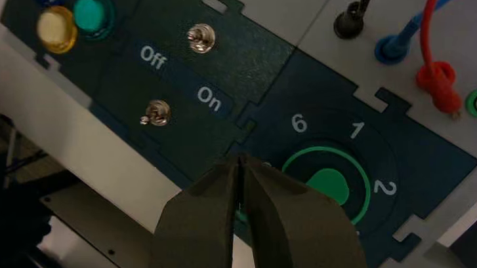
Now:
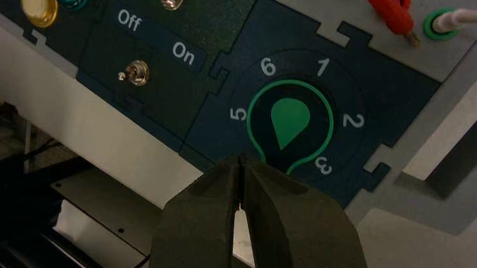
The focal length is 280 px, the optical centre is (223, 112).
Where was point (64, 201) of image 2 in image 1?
[53, 217]
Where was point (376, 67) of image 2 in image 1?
[413, 137]
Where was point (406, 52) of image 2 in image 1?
[445, 126]
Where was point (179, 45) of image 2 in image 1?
[205, 90]
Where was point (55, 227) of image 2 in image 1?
[39, 245]
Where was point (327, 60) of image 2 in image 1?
[362, 124]
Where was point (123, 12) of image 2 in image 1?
[147, 49]
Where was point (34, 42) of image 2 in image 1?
[46, 67]
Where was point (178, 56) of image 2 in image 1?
[203, 101]
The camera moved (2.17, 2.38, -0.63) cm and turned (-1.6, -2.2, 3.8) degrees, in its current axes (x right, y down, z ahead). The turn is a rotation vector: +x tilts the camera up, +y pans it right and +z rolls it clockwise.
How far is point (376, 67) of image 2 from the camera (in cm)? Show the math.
Same point in image 1: (413, 137)
Lens distortion: small
Without the rotation = (413, 137) rotated by (1.6, 2.2, -3.8) degrees = (430, 116)
Parallax in x = 430 - 376 = 54 px
Pixels from centre = 430 - 223 = 207 px
Depth = (focal length * move right - pixels from centre * move ahead) / parallax = (280 * 2.17 - 207 * (-0.63)) / 54 = (607.6 - (-130.41)) / 54 = 738.01 / 54 = 13.7 cm
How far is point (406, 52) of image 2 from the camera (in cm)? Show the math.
Same point in image 1: (445, 126)
Lens distortion: small
Without the rotation = (445, 126) rotated by (1.6, 2.2, -3.8) degrees = (463, 103)
Parallax in x = 463 - 406 = 57 px
Pixels from centre = 463 - 223 = 240 px
Depth = (focal length * move right - pixels from centre * move ahead) / parallax = (280 * 2.17 - 240 * (-0.63)) / 57 = (607.6 - (-151.2)) / 57 = 758.8 / 57 = 13.3 cm
